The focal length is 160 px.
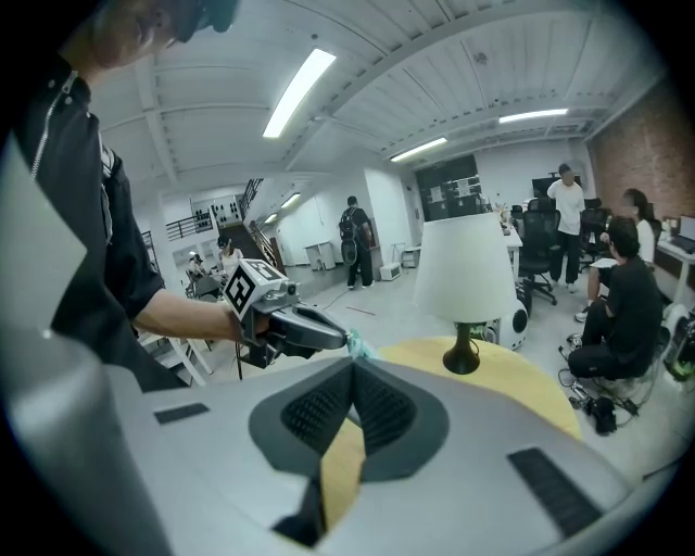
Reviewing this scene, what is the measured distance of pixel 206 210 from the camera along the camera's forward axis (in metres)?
6.080

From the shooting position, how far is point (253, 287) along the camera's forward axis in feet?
0.662

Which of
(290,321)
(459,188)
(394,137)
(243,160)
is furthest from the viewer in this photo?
(459,188)

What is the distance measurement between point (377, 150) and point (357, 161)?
719 mm

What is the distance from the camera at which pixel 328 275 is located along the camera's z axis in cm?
392.8

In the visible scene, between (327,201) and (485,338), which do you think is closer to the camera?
(485,338)

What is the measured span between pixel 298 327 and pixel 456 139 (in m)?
4.690

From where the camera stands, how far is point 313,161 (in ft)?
10.625

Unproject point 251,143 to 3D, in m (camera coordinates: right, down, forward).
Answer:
(-1.642, -2.138, 1.955)

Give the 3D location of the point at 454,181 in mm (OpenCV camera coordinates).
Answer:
(2866, -2694, 3851)

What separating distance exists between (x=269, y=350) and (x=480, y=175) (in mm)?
5436

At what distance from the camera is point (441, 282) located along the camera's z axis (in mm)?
265

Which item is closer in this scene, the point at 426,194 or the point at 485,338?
the point at 485,338

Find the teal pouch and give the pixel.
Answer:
[359,351]

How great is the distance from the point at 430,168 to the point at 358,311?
15.447ft

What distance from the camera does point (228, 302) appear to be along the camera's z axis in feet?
0.701

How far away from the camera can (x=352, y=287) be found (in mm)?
3463

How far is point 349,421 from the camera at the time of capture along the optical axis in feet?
0.961
